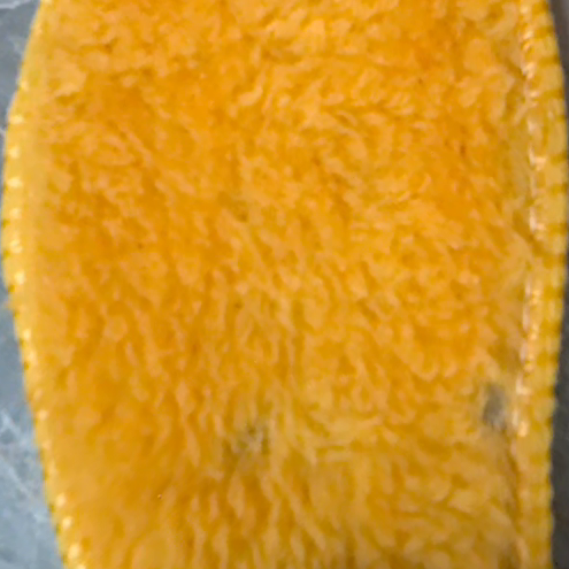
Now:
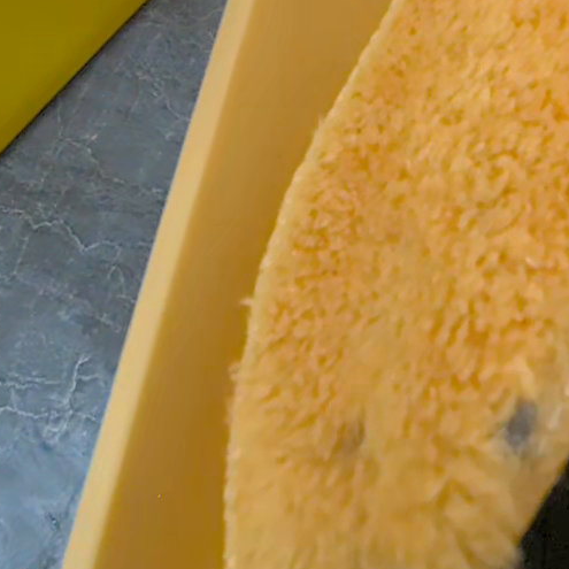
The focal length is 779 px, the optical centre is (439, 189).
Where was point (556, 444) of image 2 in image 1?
moved
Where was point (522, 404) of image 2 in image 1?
moved
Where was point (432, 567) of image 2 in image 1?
moved
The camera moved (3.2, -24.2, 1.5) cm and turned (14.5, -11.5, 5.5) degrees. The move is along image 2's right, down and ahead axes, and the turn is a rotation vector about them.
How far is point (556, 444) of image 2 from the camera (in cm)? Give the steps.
Same point in image 1: it moved, so can't triangulate
Depth ≈ 8.2 cm
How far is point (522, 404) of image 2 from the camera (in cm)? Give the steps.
Same point in image 1: it moved, so can't triangulate
Depth ≈ 8.5 cm
